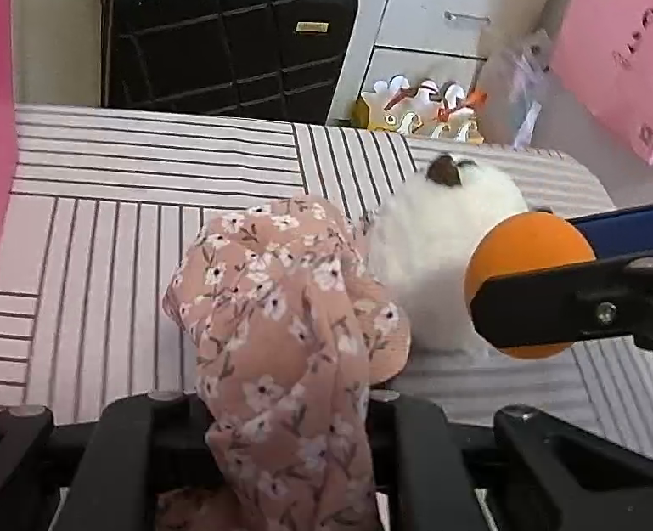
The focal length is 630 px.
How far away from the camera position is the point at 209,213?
301mm

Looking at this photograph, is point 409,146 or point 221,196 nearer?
point 221,196

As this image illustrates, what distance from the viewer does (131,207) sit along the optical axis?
0.290 m

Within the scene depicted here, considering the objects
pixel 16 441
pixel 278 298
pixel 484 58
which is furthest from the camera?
pixel 484 58

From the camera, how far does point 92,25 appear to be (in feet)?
3.203

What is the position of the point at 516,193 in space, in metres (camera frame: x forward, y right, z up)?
(0.256, 0.080, 0.029)

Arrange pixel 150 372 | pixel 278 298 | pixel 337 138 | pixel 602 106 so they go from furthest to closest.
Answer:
pixel 602 106 > pixel 337 138 > pixel 150 372 > pixel 278 298

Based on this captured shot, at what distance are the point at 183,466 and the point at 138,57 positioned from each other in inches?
31.68

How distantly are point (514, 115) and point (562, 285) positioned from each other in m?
1.130

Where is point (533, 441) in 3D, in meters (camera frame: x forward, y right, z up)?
(0.090, 0.032, -0.027)

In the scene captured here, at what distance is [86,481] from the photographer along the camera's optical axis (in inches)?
2.88

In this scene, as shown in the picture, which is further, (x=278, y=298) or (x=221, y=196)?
(x=221, y=196)

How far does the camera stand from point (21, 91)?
3.398ft

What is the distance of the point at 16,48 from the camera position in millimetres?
960

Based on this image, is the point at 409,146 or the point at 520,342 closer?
the point at 520,342

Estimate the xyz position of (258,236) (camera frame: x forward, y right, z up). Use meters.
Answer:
(0.149, -0.016, 0.007)

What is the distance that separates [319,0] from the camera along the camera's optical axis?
0.819 meters

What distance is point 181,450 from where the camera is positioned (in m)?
0.097

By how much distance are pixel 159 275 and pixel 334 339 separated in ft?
0.609

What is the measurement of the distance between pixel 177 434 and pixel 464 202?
17.6 centimetres

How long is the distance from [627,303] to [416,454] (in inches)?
2.57

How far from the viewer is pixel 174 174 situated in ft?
1.023
